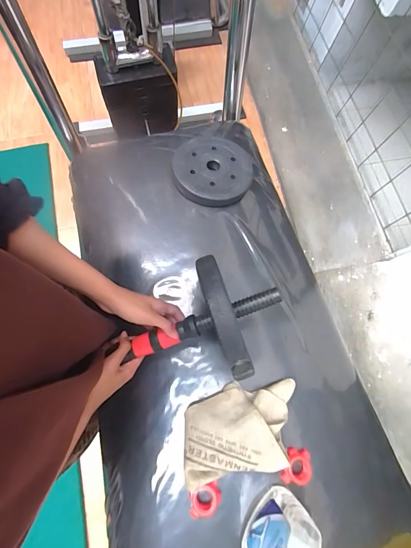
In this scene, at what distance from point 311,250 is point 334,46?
1047 mm

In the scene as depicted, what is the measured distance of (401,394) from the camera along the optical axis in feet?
3.813

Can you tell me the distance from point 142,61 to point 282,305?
0.676m

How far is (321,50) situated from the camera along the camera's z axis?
1.437 m

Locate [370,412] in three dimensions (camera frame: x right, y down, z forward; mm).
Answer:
(263, 208, 573)

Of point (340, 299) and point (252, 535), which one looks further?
point (340, 299)

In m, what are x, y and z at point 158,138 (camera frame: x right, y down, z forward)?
(-0.114, -0.333, 0.687)

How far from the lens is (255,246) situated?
592mm

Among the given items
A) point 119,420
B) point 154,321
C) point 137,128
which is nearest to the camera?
point 154,321

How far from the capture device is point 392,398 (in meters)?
1.157

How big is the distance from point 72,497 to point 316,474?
967 millimetres

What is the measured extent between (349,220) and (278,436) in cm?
105.1

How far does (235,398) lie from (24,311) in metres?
0.371

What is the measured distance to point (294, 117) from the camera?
1.348 metres

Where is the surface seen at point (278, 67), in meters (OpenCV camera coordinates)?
(0.361, -1.035, 1.372)

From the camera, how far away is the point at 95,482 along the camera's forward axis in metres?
1.337

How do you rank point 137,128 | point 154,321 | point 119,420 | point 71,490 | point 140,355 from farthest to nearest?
1. point 71,490
2. point 137,128
3. point 119,420
4. point 140,355
5. point 154,321

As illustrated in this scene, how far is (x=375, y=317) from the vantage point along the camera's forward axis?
1.204 m

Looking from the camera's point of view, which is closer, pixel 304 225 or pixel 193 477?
pixel 193 477

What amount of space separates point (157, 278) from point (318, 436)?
35.5 centimetres

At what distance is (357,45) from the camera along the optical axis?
4.367 ft

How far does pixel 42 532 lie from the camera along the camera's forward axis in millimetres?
1118

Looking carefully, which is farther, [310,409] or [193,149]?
[193,149]
